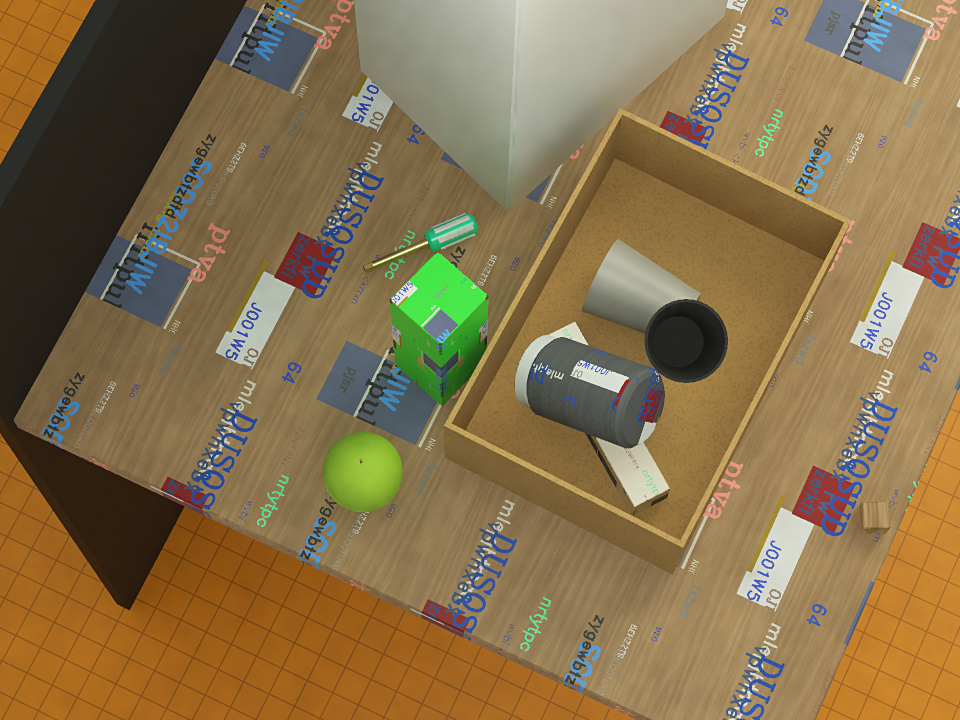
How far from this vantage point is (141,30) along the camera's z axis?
229.9 cm

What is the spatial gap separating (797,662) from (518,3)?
74.6cm

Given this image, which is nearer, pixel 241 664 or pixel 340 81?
pixel 340 81

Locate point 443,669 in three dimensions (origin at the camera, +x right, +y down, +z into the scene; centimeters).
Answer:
(-5.1, 43.0, 331.4)

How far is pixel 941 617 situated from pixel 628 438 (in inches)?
46.38

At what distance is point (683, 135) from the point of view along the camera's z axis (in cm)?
254.8

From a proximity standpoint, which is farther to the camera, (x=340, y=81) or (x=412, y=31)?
(x=340, y=81)

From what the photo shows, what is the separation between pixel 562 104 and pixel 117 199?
472 millimetres

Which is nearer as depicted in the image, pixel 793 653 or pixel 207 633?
pixel 793 653

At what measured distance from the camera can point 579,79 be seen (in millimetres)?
2351

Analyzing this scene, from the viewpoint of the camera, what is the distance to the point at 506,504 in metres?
2.42

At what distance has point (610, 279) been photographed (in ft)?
7.91

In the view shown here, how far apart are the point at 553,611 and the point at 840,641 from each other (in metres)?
0.29

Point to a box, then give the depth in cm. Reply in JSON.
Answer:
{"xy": [439, 328], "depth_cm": 226.2}

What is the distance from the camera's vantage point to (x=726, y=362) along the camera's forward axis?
8.101ft

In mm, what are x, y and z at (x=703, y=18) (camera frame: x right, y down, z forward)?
(237, -362, 2532)

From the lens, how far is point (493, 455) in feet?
7.66

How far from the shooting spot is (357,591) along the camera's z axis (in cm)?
334.6
